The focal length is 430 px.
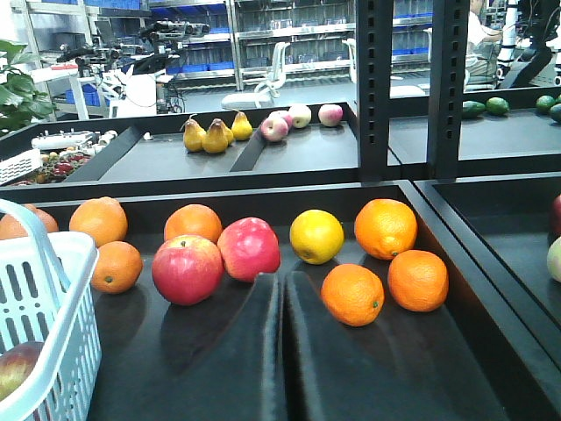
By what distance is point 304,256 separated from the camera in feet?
2.189

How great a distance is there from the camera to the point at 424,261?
0.538 m

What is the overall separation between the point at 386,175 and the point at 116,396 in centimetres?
57.6

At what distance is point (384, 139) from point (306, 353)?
758 millimetres

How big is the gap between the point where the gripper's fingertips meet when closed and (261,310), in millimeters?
26

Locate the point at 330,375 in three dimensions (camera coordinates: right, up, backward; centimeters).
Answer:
(0.8, -2.8, -7.1)

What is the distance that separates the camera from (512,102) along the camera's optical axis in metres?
1.479

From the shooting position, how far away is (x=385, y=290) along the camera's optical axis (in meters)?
0.603

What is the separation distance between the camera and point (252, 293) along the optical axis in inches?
4.02

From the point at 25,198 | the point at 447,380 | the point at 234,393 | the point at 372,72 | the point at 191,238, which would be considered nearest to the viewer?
the point at 234,393

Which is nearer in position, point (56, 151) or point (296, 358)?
point (296, 358)

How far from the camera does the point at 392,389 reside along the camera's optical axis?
2.68 inches

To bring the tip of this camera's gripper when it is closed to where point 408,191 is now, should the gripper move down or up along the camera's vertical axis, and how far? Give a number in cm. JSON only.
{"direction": "up", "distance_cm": 4.6}

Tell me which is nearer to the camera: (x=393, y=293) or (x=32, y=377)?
(x=32, y=377)

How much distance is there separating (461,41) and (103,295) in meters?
0.685

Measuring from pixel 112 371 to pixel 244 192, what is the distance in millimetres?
394

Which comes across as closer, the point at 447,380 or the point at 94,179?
the point at 447,380

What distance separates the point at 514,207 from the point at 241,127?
859 mm

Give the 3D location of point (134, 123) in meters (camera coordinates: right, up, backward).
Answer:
(-0.520, 0.281, -1.585)

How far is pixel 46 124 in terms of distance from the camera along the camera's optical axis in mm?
1594

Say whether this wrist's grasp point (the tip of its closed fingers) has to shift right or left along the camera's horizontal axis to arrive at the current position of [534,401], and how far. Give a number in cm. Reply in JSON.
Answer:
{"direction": "right", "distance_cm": 21.0}

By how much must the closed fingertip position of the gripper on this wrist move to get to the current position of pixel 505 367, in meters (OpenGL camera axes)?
(0.210, -0.125, -0.293)

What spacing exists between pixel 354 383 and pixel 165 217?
2.613ft

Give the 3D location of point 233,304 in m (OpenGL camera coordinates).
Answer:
(-0.063, -0.143, -0.607)

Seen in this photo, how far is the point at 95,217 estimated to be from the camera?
752 millimetres

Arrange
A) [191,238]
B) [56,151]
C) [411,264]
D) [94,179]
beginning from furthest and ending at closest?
[56,151] > [94,179] > [191,238] > [411,264]

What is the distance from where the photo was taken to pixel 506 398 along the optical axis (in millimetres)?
417
